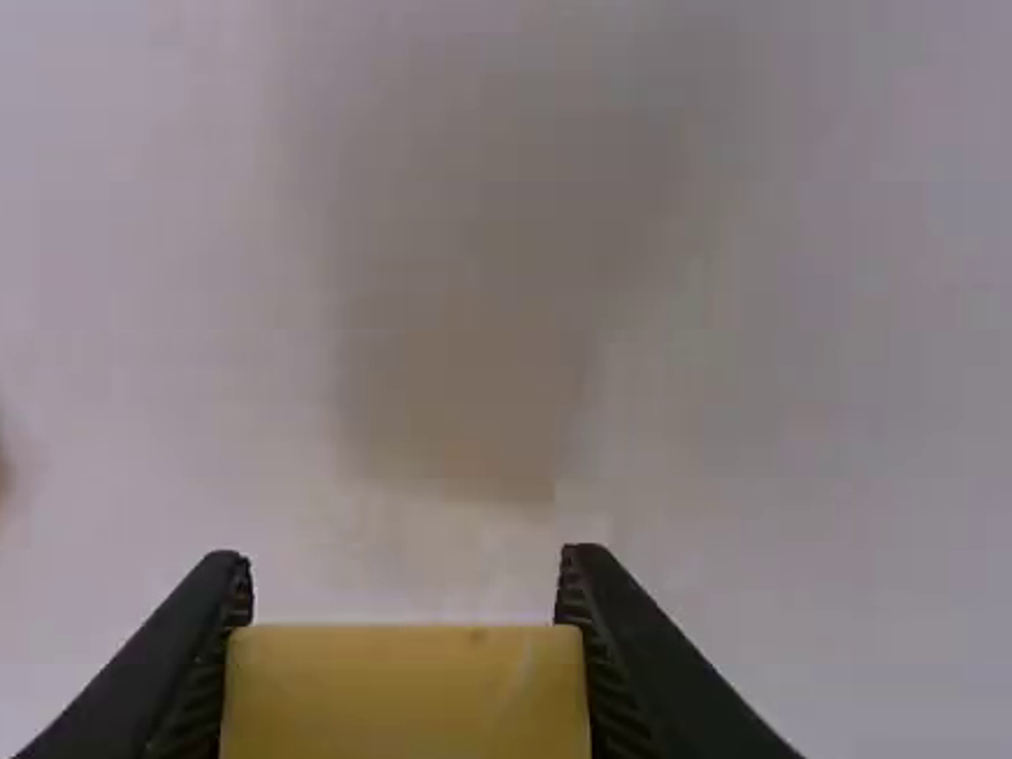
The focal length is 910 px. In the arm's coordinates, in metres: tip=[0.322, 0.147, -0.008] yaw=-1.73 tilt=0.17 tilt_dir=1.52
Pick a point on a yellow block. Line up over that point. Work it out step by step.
Yellow block: at (407, 718)
Where the gripper would land: (415, 599)
Error right in the image: about 0.002 m
Error up in the image: about 0.006 m (measured parallel to the ground, though from here the point appears below the landing spot)
Image right, in the arm's axes = (cos(yaw), sin(yaw)) = (cos(-1.73), sin(-1.73)) = (-0.159, -0.987)
Image up, in the arm's axes = (-sin(yaw), cos(yaw)) = (0.987, -0.159)
Move = error right * image right + error up * image up = 0.002 * (-0.159, -0.987) + 0.006 * (0.987, -0.159) = (0.006, -0.003) m
New position = tip + move = (0.322, 0.147) + (0.006, -0.003) = (0.328, 0.144) m
Length of the move = sqrt(0.006^2 + (-0.003)^2) = 0.007 m
Already lined up (within 0.02 m)? 0.007 < 0.02, so yes
